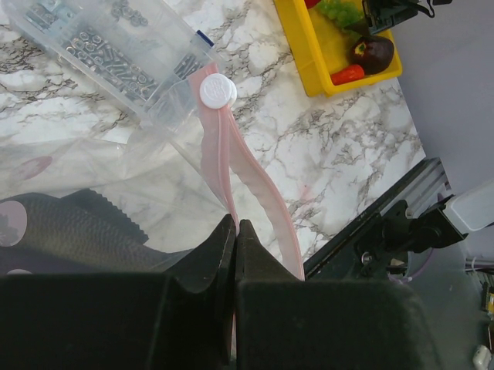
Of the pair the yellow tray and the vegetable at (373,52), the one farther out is the vegetable.
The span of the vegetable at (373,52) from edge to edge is 3.0 in.
